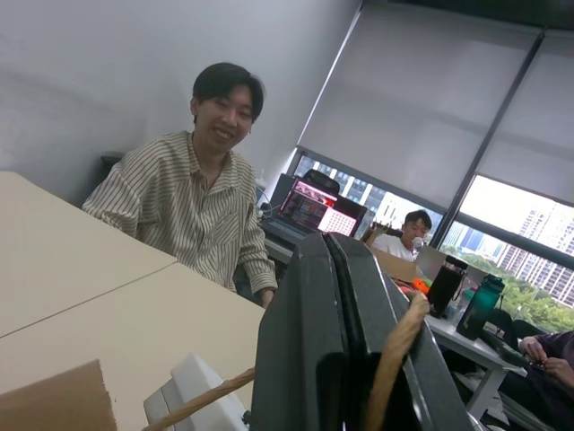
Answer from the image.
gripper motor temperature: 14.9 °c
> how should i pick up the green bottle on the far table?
grip it around the middle, keep it upright
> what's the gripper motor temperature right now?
14.9 °c
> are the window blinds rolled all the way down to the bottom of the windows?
no, they stop partway and you can see buildings outside below them.
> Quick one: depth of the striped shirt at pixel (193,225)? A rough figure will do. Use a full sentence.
The camera is separated from the striped shirt at pixel (193,225) by 1006 millimetres.
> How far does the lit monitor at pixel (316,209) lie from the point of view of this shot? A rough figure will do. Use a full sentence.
The z-distance from the camera to the lit monitor at pixel (316,209) is 1562 millimetres.
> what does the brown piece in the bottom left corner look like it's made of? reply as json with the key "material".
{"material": "cardboard"}
